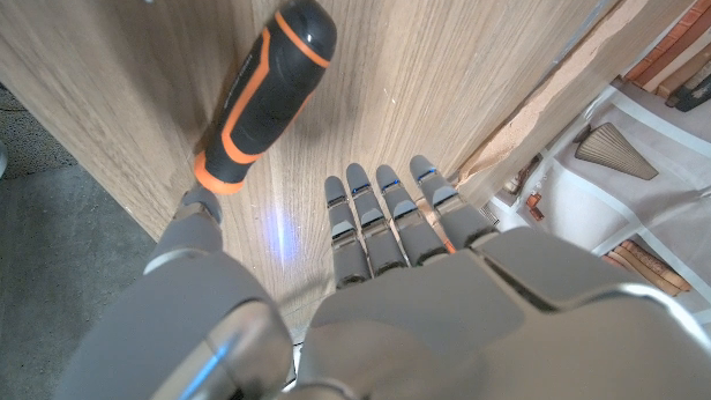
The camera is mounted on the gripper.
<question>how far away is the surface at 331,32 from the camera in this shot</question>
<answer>approximately 12.8 centimeters</answer>
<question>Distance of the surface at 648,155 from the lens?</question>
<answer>approximately 46.2 centimeters</answer>
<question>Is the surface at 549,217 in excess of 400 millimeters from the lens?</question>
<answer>yes</answer>
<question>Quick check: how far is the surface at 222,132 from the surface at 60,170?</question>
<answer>approximately 132.1 centimeters</answer>
